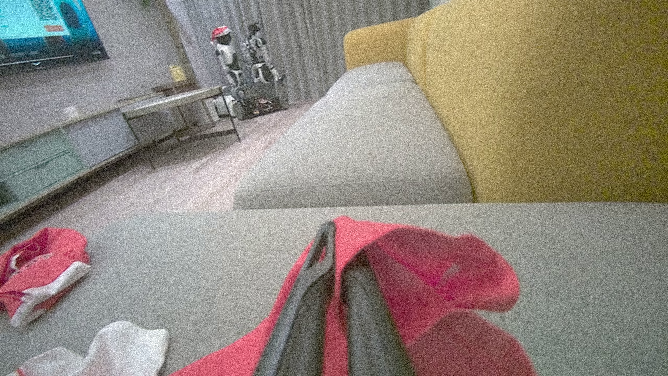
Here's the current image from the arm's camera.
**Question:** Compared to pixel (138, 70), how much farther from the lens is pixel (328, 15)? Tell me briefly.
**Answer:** 0.51 m more distance.

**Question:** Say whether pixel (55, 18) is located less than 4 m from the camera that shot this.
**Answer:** yes

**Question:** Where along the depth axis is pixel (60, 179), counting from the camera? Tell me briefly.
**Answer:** I'd estimate 1.68 m.

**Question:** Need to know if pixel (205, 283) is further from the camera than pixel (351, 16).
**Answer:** no

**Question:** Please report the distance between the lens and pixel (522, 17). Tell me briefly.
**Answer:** 0.35 m.

